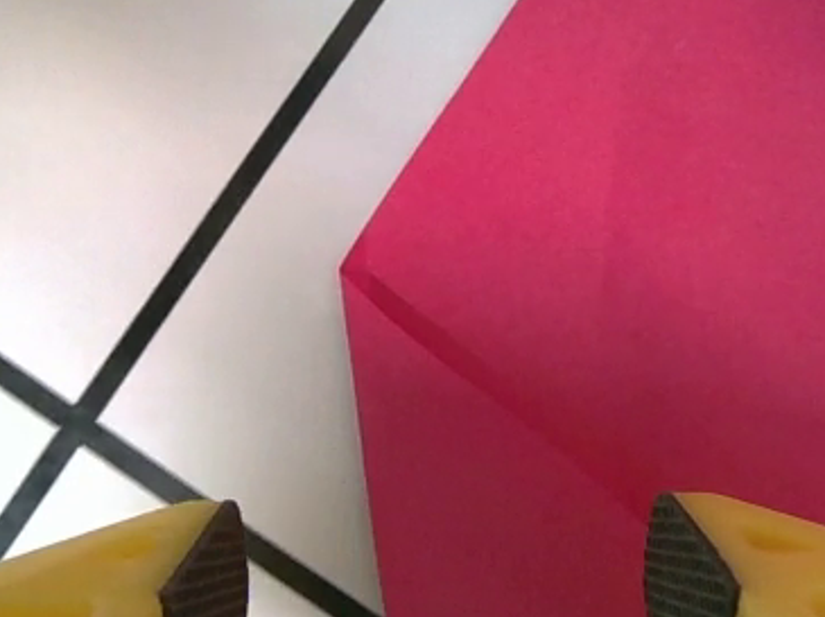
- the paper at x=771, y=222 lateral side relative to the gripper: right
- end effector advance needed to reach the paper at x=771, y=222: 5 centimetres
